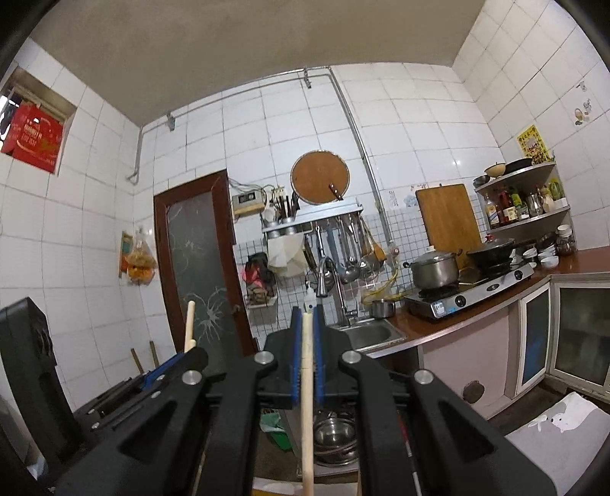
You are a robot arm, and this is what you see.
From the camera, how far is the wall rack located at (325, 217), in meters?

1.321 meters

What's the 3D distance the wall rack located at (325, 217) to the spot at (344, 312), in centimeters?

54.4 centimeters

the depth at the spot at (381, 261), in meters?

1.303 meters

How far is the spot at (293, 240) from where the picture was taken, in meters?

1.270 meters

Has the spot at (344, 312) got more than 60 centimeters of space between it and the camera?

Yep

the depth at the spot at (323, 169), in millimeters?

1423 millimeters

